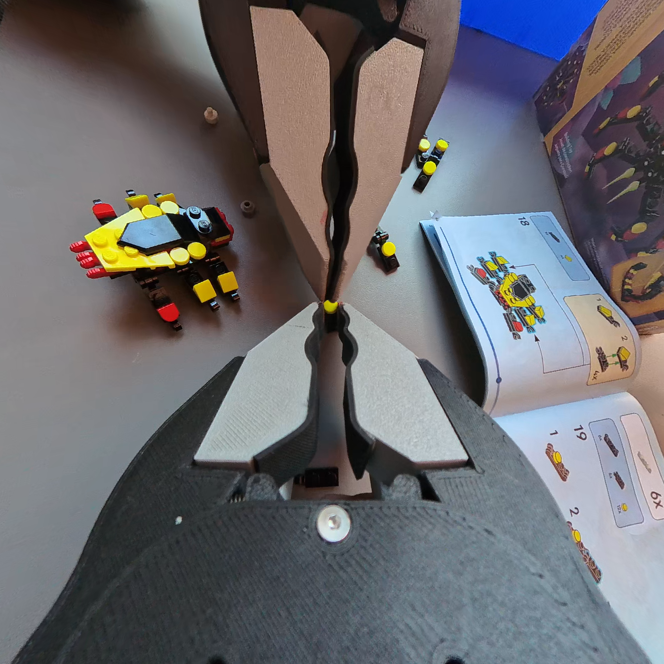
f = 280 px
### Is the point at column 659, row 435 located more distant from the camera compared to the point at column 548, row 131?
No.

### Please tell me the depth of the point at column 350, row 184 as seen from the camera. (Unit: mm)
116

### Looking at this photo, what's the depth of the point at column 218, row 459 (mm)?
64

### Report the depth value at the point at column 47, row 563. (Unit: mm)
112

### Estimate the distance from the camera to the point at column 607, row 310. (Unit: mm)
164

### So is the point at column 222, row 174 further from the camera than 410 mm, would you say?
No.

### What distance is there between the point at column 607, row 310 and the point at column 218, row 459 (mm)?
217

